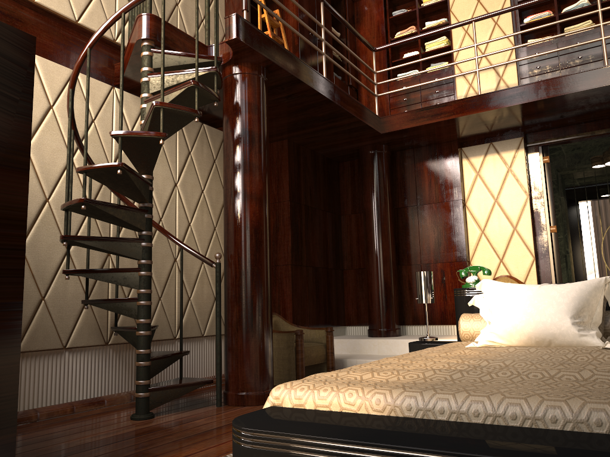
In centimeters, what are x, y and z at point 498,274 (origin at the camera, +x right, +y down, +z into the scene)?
(185, 44, 504)

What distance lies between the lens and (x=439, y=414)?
1.13 m

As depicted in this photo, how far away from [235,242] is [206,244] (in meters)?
1.03

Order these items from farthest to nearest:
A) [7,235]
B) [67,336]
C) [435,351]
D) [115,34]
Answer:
[115,34]
[67,336]
[435,351]
[7,235]

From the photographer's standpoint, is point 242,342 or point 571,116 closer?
point 242,342

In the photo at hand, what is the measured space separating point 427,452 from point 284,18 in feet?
16.5

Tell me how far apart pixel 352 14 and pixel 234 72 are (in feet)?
10.7

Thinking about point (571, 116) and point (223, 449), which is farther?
point (571, 116)

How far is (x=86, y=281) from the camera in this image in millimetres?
3185

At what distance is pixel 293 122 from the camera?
468 cm

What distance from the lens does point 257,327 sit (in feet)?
10.7

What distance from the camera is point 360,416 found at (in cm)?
118

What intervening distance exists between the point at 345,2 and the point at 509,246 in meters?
3.36

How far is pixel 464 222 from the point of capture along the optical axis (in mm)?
5223

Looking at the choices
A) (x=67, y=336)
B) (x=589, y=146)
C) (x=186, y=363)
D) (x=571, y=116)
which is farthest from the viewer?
(x=589, y=146)

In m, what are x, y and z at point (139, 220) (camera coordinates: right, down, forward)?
(-0.94, -0.05, 3.01)

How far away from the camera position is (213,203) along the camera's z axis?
4.45 metres

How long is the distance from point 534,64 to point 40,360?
4.91m

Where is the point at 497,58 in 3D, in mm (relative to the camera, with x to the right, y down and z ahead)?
(1928, -1707, 5285)

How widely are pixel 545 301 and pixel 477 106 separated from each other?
2854mm

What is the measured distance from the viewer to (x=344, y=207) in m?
5.90

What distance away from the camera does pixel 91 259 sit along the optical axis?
3.38m

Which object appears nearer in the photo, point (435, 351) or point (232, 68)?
point (435, 351)
